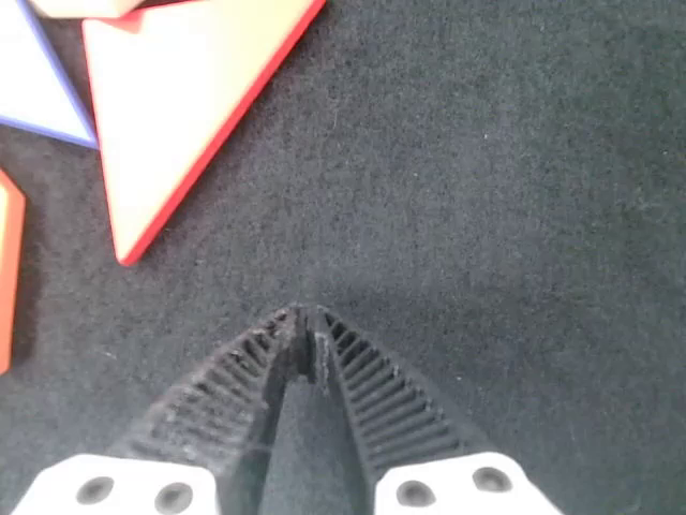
how about the purple triangle near (33, 86), is it farther than 7.3 centimetres from the camera
=> Yes.
how about the red triangle near (181, 97), is it farther than 8 centimetres from the camera
=> Yes.
how about the spot at (117, 226), is it farther than 30 centimetres from the camera
=> No.
how about the spot at (334, 283), is it farther than 20 centimetres from the camera
=> No.
